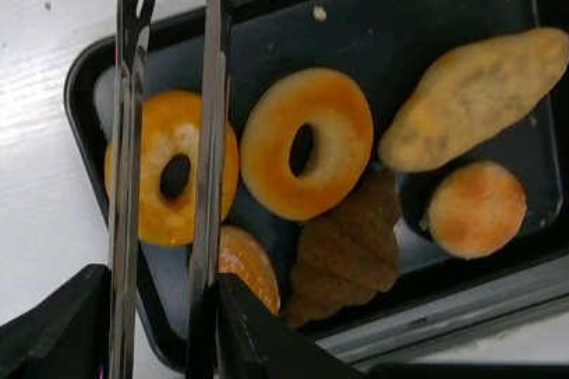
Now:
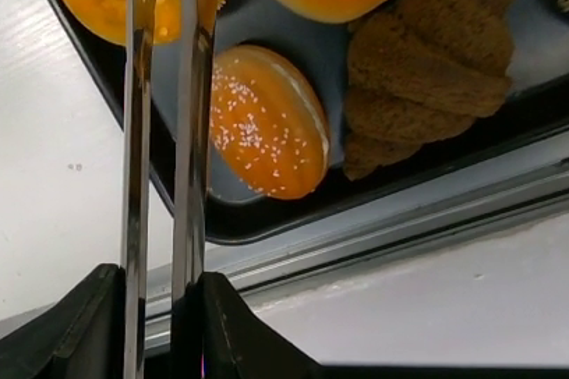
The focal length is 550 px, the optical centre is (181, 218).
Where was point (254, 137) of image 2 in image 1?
hidden
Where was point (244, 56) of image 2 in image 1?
[232, 234]
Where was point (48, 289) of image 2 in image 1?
out of view
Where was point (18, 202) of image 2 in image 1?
hidden
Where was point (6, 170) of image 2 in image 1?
out of view
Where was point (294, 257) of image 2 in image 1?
out of view
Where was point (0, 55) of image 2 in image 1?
[21, 204]
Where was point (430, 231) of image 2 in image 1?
hidden
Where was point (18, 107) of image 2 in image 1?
[25, 248]
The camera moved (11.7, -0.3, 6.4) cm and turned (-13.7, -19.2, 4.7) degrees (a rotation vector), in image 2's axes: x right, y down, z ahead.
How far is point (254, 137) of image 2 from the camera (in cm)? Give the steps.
In image 1: hidden, so can't triangulate
Depth ≈ 25.7 cm
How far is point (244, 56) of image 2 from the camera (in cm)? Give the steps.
In image 1: (232, 234)
Lens distortion: small
With the camera's turn undone = (232, 234) rotated by (13.7, 19.2, -4.7) degrees = (432, 82)
Disparity in x = 432 − 244 = 188 px
Pixels from centre = 432 − 181 = 251 px
Depth = (focal length × move right − pixels from centre × move ahead) / disparity = (550 × 11.7 − 251 × 6.4) / 188 = (6435 − 1606.4) / 188 = 4828.6 / 188 = 25.7 cm
